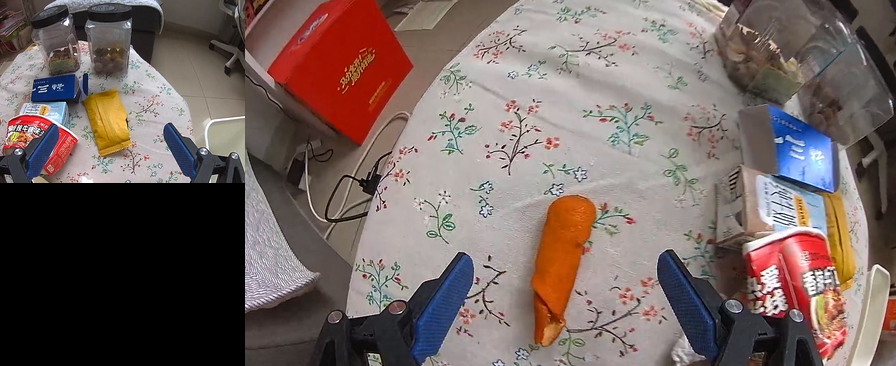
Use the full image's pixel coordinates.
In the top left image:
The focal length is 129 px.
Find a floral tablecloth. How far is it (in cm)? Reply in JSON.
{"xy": [153, 86], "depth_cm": 30.4}
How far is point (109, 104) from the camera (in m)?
0.254
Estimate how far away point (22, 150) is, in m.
0.063
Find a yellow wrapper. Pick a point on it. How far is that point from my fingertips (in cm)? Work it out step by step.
Where the fingertips would meet: pixel (113, 125), depth ≈ 12.9 cm
Yellow wrapper: pixel (108, 120), depth ≈ 22.6 cm
Forward = object depth - fingertip depth = 22.6 - 12.9 = 9.7 cm
Right of the fingertips ≈ -0.8 cm
Down from the fingertips ≈ 1.8 cm
Distance = √(forward² + right² + down²) = √(9.7² + (-0.8)² + 1.8²) = 9.9 cm
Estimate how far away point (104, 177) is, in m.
0.178
